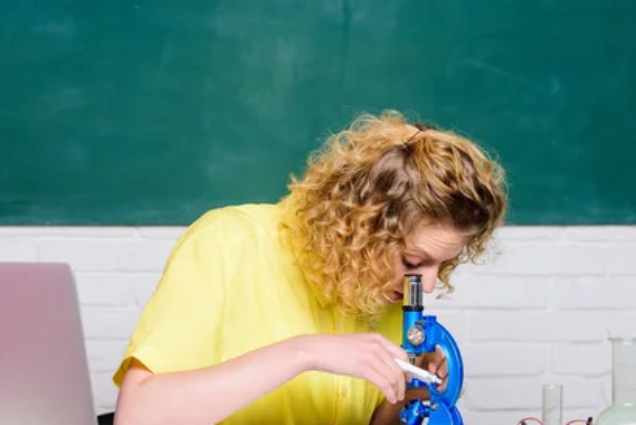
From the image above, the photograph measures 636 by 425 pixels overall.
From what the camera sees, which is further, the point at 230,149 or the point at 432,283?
the point at 230,149

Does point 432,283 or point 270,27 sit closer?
point 432,283

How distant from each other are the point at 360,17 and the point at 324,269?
1.02 m

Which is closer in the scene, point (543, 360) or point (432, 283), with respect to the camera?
point (432, 283)

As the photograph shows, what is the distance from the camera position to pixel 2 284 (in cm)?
137

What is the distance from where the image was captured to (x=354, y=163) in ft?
6.72

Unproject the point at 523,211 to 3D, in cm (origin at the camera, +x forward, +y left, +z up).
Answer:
(293, -49, 0)

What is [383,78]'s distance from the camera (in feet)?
9.53

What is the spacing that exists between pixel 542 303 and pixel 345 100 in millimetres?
679

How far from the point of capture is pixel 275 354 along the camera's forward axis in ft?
5.83

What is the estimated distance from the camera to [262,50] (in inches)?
114

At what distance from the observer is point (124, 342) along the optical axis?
2.82 metres

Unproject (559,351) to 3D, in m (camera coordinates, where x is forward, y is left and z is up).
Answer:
(2.93, -0.58, -0.33)

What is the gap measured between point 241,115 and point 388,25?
1.36 ft

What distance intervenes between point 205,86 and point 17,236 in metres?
0.57

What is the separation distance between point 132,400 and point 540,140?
1477mm

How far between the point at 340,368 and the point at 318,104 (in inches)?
48.5

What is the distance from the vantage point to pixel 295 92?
9.47 feet

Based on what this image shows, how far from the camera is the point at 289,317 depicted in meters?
2.14

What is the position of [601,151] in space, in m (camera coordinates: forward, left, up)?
(2.95, -0.68, 0.15)

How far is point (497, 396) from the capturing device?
2.91 meters
